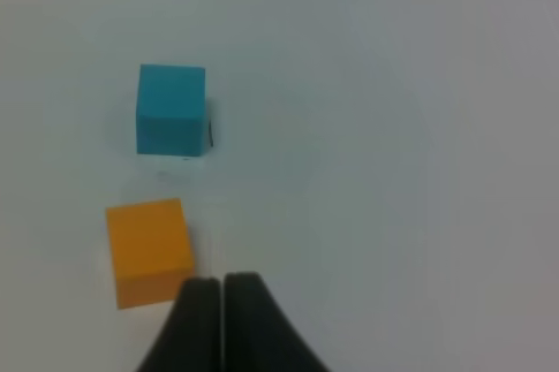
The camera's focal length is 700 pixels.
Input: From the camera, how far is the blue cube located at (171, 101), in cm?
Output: 41.7
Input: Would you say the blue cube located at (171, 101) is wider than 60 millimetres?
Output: no
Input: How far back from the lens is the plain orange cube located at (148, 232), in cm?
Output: 36.7
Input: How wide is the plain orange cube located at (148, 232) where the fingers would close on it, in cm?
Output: 4.0
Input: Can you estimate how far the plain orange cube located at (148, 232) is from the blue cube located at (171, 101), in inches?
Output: 3.4
